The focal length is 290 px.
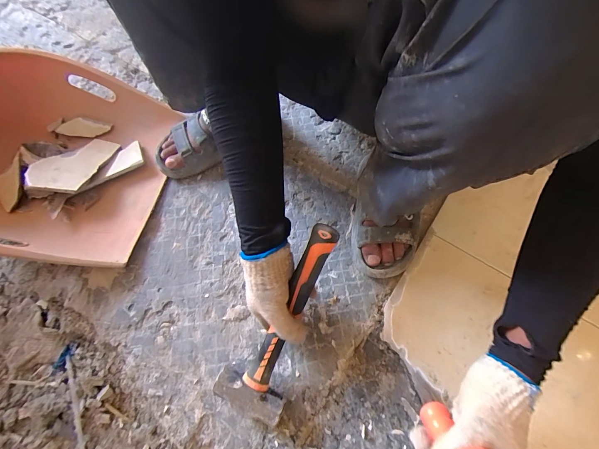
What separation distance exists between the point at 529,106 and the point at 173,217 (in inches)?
22.04

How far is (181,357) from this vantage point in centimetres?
45.0

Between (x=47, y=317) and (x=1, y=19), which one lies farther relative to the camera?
(x=1, y=19)

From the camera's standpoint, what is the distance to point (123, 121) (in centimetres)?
65.8

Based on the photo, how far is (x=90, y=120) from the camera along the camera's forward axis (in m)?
0.66

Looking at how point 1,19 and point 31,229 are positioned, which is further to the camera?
point 1,19

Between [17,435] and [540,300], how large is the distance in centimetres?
82.0

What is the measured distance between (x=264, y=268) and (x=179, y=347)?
0.22 m

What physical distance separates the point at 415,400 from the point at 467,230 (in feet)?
1.00

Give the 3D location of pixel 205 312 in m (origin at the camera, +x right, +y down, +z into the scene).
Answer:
(-0.157, 0.148, 0.481)

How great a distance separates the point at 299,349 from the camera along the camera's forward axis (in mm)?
454

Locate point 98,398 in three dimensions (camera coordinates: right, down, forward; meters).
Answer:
(-0.355, 0.307, 0.508)

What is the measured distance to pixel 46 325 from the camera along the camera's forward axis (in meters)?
0.54

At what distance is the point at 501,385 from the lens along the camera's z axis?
0.28m

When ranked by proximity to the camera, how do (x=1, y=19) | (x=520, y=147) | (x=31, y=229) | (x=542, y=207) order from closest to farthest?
(x=520, y=147)
(x=542, y=207)
(x=31, y=229)
(x=1, y=19)

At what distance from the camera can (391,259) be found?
0.49 meters

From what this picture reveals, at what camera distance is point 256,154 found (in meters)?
0.38

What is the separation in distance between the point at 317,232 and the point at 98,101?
817 mm

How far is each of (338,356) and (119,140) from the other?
635mm

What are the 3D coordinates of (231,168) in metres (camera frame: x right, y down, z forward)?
(-0.086, -0.072, 0.365)

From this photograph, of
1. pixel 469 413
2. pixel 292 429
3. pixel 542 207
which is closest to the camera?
pixel 469 413

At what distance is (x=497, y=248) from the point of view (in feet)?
1.69

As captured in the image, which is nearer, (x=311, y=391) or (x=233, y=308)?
(x=311, y=391)
